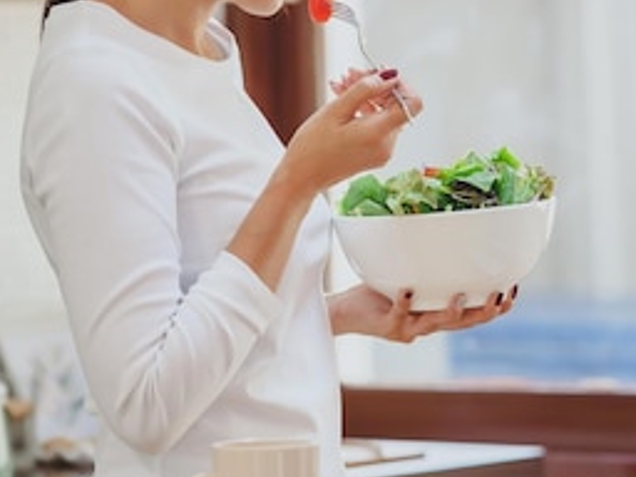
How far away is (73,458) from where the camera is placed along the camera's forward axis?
343cm

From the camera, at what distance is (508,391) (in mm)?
3743

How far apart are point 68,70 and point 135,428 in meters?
0.30

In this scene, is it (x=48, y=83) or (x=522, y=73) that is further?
(x=522, y=73)

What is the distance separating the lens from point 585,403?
3669mm

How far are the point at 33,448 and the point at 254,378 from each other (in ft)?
4.94

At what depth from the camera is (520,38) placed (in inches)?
149

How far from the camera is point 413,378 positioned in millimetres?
3864

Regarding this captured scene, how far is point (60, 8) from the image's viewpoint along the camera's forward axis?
2163mm

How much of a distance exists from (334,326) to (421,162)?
1.63 meters

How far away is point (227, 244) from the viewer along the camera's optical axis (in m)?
2.07

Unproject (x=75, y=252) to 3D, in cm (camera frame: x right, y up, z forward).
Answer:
(-19, -1, 197)

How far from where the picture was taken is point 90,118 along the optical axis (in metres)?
2.01

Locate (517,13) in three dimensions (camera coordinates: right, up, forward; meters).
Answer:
(0.31, 0.35, 3.78)

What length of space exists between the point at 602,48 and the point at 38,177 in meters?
1.78

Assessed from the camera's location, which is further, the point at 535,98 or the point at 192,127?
the point at 535,98

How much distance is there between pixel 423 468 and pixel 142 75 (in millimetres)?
1356

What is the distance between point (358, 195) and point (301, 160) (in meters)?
0.18

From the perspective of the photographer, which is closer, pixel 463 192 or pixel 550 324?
pixel 463 192

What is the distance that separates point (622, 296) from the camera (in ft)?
12.1

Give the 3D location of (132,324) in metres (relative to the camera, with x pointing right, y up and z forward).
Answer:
(-0.15, -0.07, 1.96)
